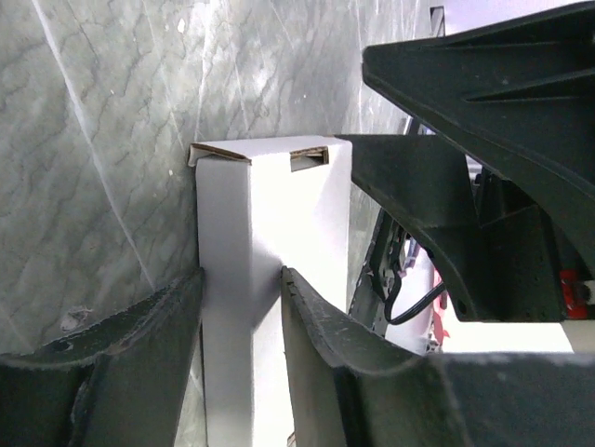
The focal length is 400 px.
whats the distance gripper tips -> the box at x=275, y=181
0.037m
